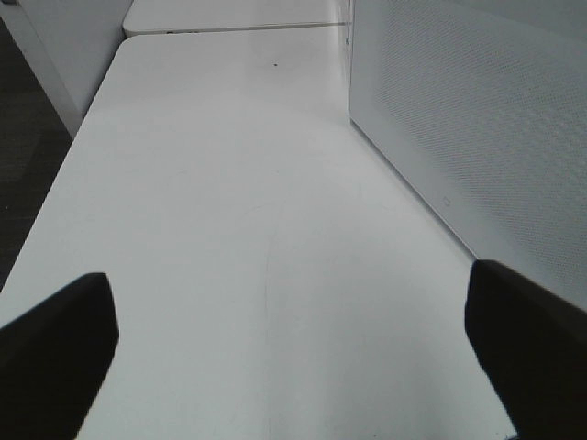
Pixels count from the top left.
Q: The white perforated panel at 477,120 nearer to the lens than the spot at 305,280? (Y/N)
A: Y
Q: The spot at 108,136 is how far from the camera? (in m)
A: 0.568 metres
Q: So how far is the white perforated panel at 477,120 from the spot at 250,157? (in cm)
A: 26.2 centimetres
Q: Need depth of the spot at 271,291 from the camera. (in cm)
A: 40.5 centimetres
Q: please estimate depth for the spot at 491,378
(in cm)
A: 11.2 centimetres
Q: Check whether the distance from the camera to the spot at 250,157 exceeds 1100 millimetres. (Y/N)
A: N
